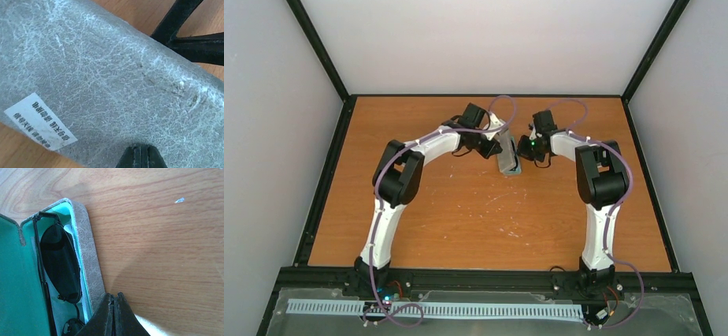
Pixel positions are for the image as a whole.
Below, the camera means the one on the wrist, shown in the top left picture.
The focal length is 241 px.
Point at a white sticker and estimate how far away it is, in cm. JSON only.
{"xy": [41, 121], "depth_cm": 9.8}
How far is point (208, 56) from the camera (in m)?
0.13
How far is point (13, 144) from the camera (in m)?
0.13
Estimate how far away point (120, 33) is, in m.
0.08
